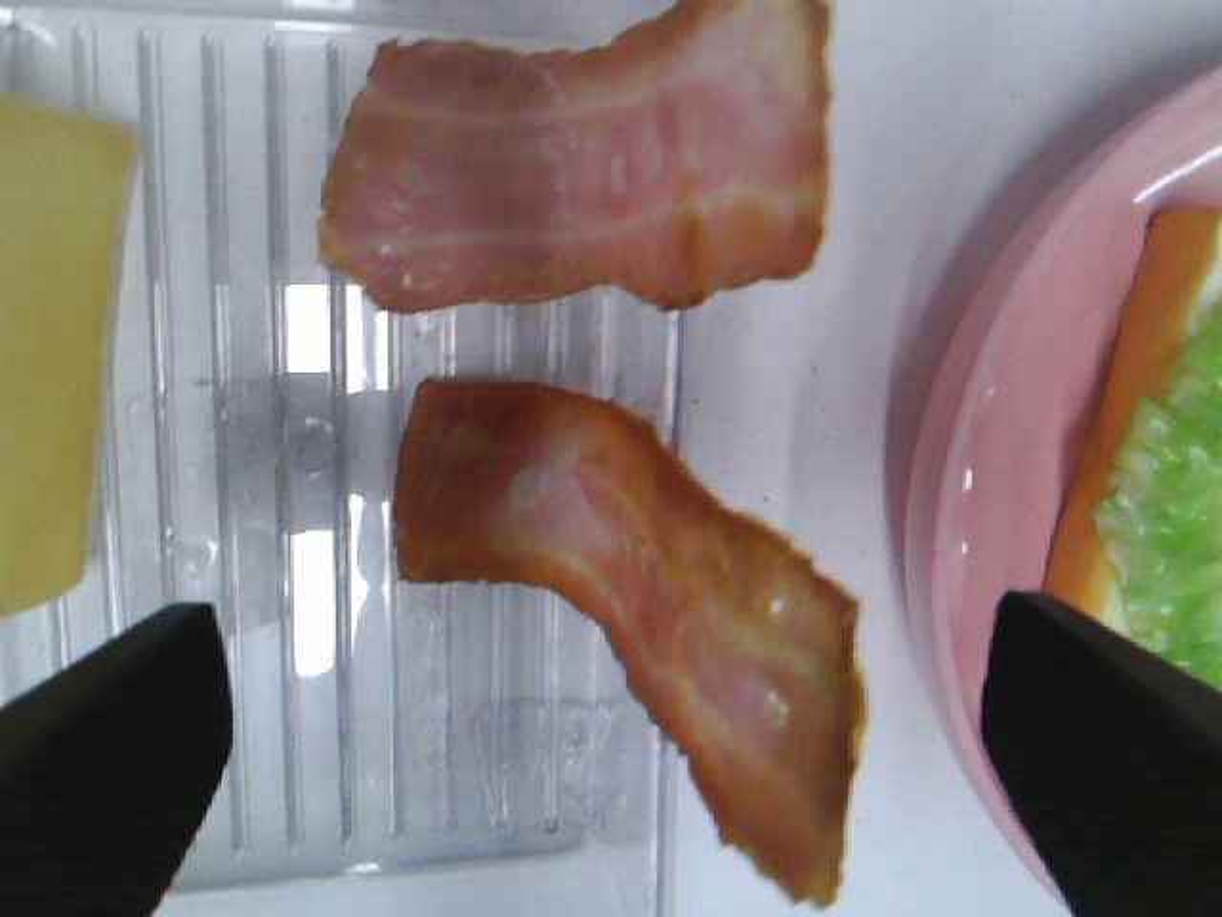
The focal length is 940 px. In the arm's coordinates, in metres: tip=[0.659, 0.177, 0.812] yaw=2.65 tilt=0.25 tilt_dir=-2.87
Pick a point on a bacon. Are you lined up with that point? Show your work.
Bacon: at (631, 612)
Spot straight below the gripper: (540, 513)
Error right in the image ≈ 0.013 m
Error up in the image ≈ -0.011 m
Image right, in the arm's axes = (cos(yaw), sin(yaw)) = (cos(2.65), sin(2.65)) = (-0.882, 0.472)
Image up, in the arm's axes = (-sin(yaw), cos(yaw)) = (-0.472, -0.882)
Move = error right * image right + error up * image up = 0.013 * (-0.882, 0.472) + (-0.011) * (-0.472, -0.882) = (-0.006, 0.016) m
Target = tip + move = (0.659, 0.177) + (-0.006, 0.016) = (0.653, 0.193) m
Length of the move = sqrt((-0.006)^2 + 0.016^2) = 0.017 m
Lined up (within 0.02 m)? 0.017 < 0.02, so yes
